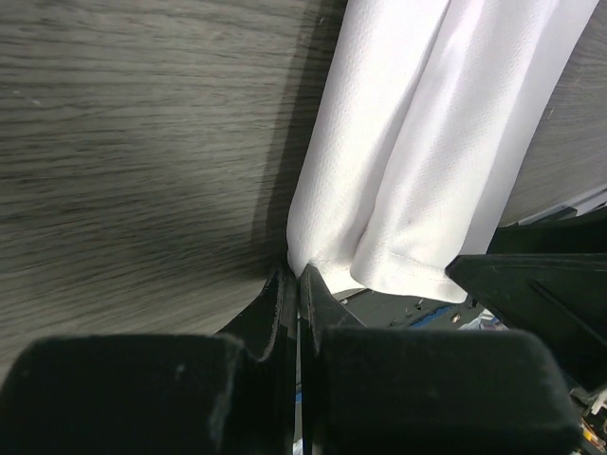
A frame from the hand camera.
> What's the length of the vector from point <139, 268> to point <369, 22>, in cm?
Roughly 10.4cm in a straight line.
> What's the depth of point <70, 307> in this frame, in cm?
Looks like 10.2cm.
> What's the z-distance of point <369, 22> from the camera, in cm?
11.7cm from the camera.
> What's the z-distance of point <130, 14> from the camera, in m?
I'd say 0.080m.
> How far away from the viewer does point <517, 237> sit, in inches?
Roughly 9.2in from the viewpoint.
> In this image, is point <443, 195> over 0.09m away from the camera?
yes
